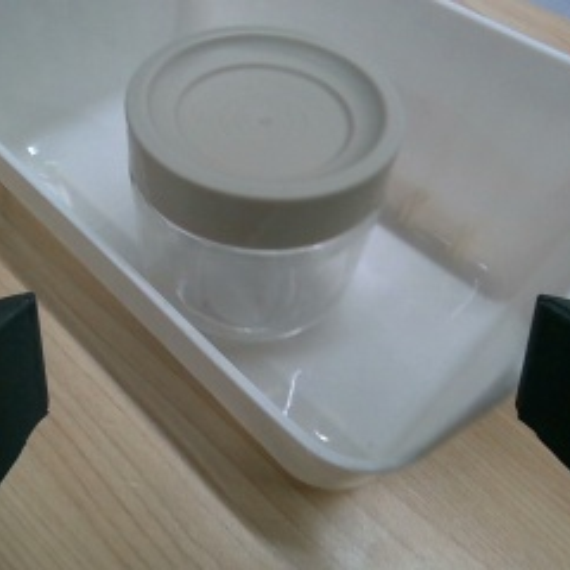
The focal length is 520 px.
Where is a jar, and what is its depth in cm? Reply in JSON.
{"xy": [264, 119], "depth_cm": 15.0}
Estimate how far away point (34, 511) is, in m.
0.165
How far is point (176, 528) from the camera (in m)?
0.164
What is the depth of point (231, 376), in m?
0.139
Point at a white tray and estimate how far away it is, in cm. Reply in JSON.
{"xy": [547, 157], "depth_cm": 18.3}
